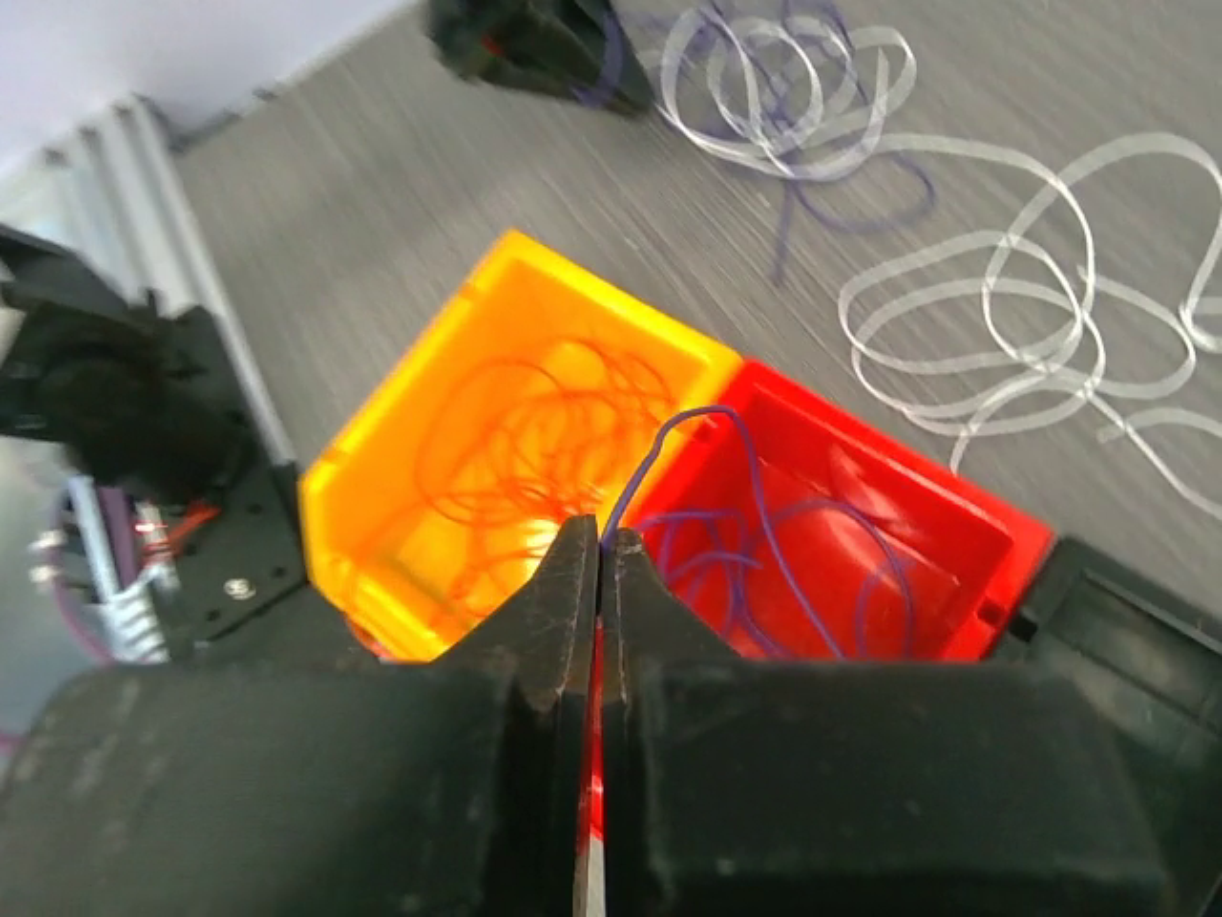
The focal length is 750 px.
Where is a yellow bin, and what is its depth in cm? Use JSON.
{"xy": [510, 425], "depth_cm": 37.5}
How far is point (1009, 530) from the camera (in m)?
0.240
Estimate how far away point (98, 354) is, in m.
0.298
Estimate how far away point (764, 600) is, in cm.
32.1
